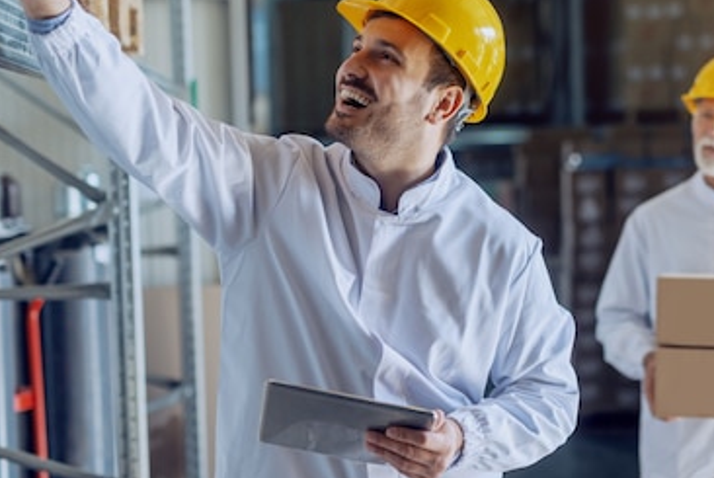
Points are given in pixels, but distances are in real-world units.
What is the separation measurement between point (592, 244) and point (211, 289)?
4.37m

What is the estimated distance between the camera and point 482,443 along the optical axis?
2745 mm

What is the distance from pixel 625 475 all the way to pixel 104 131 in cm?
728

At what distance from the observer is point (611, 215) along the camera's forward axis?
34.6 feet

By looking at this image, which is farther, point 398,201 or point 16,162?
point 16,162

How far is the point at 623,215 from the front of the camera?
1043 cm

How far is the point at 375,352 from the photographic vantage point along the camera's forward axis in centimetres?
281

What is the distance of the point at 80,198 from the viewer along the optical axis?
5.76 metres

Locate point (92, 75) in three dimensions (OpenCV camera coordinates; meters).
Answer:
(-0.46, -0.29, 2.36)

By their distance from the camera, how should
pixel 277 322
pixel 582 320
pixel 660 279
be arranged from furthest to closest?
pixel 582 320 > pixel 660 279 > pixel 277 322

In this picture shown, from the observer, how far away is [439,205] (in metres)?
2.97

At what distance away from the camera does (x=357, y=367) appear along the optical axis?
2834mm

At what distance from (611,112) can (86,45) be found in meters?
9.58

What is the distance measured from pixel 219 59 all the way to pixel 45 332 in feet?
8.07

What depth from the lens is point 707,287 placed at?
169 inches

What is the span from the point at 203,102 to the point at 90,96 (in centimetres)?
463

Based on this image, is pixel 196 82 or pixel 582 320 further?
pixel 582 320

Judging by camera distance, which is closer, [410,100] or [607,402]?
[410,100]

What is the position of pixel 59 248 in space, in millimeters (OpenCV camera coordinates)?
(-1145, 38, 5226)

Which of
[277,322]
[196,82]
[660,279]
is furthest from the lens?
[196,82]

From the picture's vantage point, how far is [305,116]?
10.00 metres

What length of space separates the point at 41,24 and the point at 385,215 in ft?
3.00

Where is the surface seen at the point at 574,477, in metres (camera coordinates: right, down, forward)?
(1.49, 1.63, 9.07)
